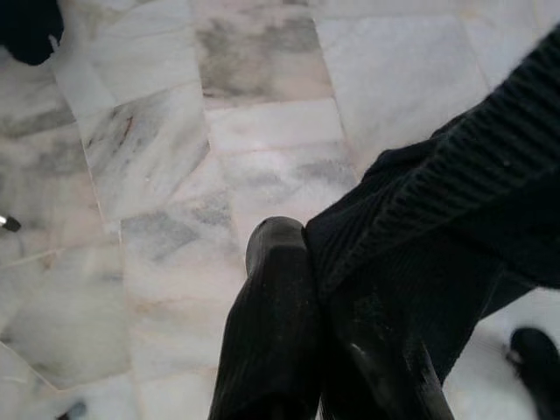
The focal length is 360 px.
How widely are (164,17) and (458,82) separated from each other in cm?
75.0

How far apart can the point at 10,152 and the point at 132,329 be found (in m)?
0.568

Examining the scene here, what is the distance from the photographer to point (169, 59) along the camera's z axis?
0.884 metres

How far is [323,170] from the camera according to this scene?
0.747 metres

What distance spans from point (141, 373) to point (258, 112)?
2.011 feet

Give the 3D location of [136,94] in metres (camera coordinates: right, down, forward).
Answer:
(-0.365, -0.284, 0.870)

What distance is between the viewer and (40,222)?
0.834 metres

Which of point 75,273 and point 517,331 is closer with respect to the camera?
point 517,331

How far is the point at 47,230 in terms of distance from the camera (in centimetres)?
82.7

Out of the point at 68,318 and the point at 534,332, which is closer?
the point at 534,332

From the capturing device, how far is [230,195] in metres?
0.762

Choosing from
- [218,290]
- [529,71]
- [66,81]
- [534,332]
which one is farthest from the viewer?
[66,81]

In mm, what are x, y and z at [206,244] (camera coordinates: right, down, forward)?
(-163, 75, 743)

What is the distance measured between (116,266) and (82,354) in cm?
20.5

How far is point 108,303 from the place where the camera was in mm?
766

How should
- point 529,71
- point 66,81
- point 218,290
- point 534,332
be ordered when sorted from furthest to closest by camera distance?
point 66,81 > point 218,290 > point 534,332 > point 529,71

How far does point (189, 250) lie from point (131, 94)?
43.2 cm

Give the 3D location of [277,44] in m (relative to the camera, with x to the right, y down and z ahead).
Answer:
(-0.015, -0.400, 0.851)

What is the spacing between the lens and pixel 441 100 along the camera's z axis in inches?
29.70

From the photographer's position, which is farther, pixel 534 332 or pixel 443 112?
pixel 443 112

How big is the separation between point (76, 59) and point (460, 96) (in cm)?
95.7

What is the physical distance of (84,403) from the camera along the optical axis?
735 mm

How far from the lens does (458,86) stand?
76.0 cm
